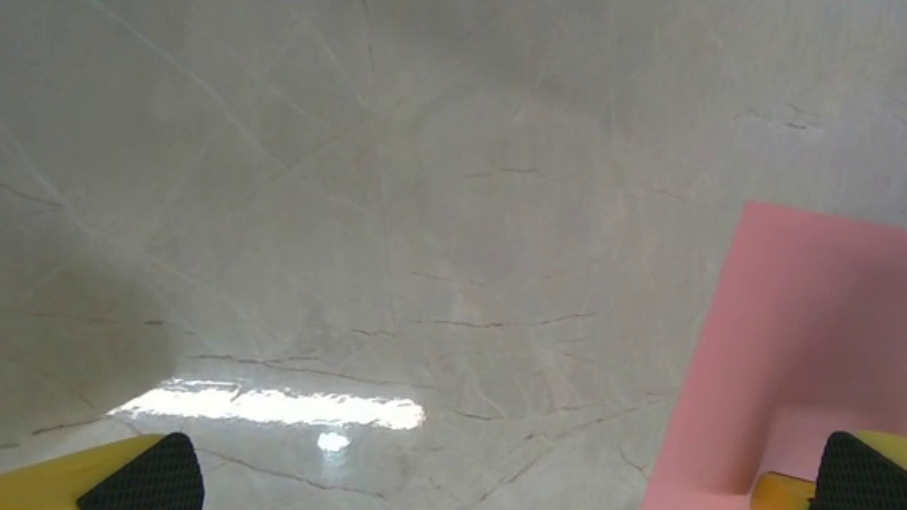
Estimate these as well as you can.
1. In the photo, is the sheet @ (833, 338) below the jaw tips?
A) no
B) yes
A
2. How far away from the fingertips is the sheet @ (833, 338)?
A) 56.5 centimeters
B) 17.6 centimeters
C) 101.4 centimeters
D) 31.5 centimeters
B
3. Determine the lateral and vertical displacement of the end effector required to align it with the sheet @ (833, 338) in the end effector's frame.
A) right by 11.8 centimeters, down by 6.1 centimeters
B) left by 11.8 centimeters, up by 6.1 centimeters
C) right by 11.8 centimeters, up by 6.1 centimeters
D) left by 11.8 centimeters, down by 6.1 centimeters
A
